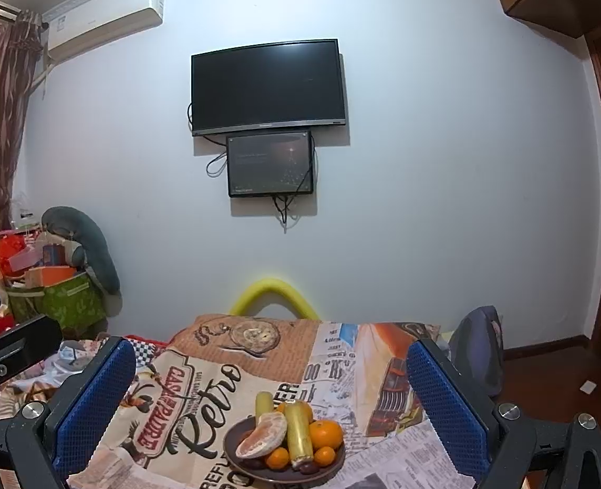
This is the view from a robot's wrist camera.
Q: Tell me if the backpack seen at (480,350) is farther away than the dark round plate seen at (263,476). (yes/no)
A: yes
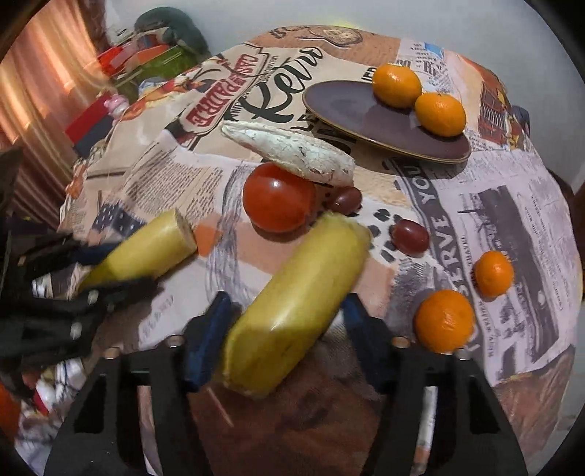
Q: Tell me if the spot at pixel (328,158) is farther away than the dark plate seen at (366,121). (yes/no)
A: no
